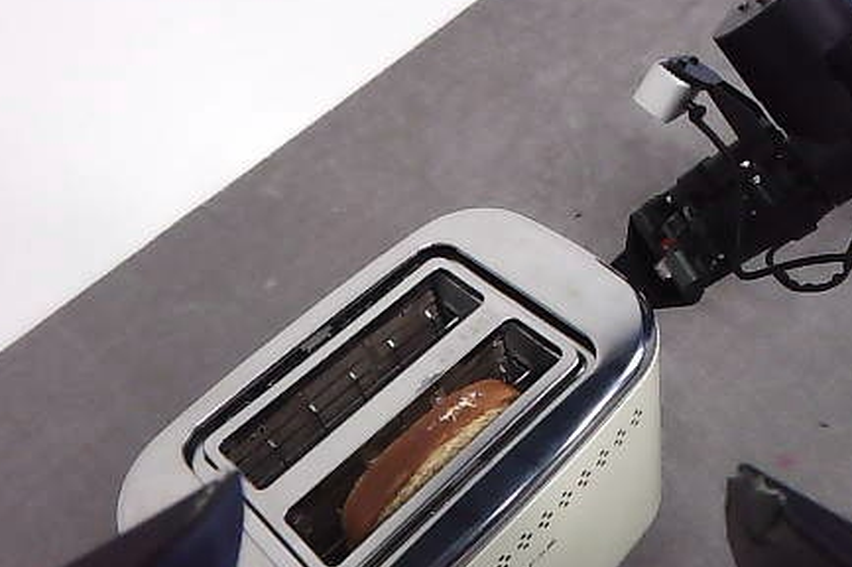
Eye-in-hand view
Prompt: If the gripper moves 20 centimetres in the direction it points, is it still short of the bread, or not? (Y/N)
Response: Y.

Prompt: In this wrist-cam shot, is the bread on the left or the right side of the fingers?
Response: Left.

